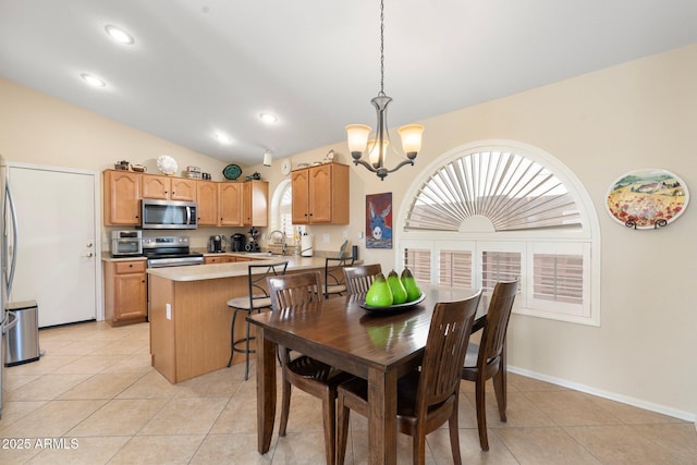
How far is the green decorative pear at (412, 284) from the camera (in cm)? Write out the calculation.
Endpoints: (405, 267), (415, 300)
True size ~ 22.7 cm
Apparent size = sqrt((415 - 405)**2 + (300 - 267)**2) = 34 px
Focal length ~ 320 px
Depth = focal length * true size / apparent size = 320 * 22.7 / 34 = 213.6 cm
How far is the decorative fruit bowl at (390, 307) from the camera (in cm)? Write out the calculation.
Endpoints: (360, 308), (425, 297)
True size ~ 38.6 cm
Apparent size = sqrt((425 - 360)**2 + (308 - 297)**2) = 66 px
Depth = focal length * true size / apparent size = 320 * 38.6 / 66 = 187.2 cm
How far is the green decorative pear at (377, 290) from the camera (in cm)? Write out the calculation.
Endpoints: (379, 273), (379, 307)
True size ~ 20.1 cm
Apparent size = 307 - 273 = 34 px
Depth = focal length * true size / apparent size = 320 * 20.1 / 34 = 189.2 cm
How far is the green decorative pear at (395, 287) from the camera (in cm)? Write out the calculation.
Endpoints: (392, 270), (401, 304)
True size ~ 21.2 cm
Apparent size = sqrt((401 - 392)**2 + (304 - 270)**2) = 35 px
Depth = focal length * true size / apparent size = 320 * 21.2 / 35 = 193.8 cm
